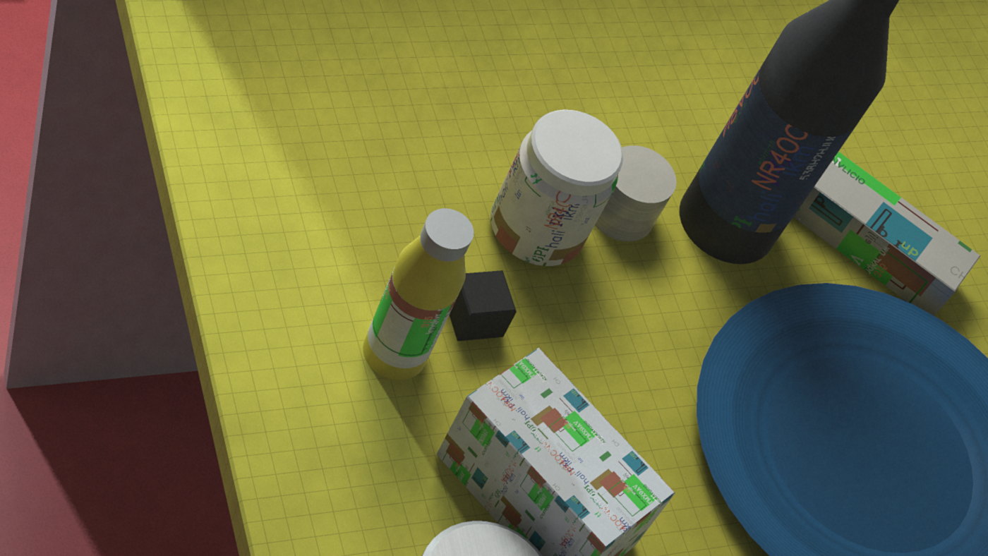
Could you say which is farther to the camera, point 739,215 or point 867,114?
point 867,114

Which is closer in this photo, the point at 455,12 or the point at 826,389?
the point at 826,389

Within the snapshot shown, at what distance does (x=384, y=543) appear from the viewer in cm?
110.9

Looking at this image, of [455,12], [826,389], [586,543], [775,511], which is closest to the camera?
[586,543]

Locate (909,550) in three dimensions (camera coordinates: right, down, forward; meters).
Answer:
(0.279, 0.183, 1.213)

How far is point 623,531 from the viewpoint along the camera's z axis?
1.07 metres

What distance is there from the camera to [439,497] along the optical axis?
3.735 ft

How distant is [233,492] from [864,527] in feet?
1.39

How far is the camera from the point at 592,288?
50.01 inches

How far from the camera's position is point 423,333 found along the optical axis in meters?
1.14

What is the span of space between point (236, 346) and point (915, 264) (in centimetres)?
50.3

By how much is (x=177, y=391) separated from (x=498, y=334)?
92.3cm

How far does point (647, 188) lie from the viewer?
4.182 feet

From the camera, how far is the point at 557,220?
1.22 metres

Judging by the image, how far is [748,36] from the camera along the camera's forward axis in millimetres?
1466

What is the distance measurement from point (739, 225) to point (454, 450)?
28.8cm

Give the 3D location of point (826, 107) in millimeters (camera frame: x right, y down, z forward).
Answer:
(218, -111, 1181)
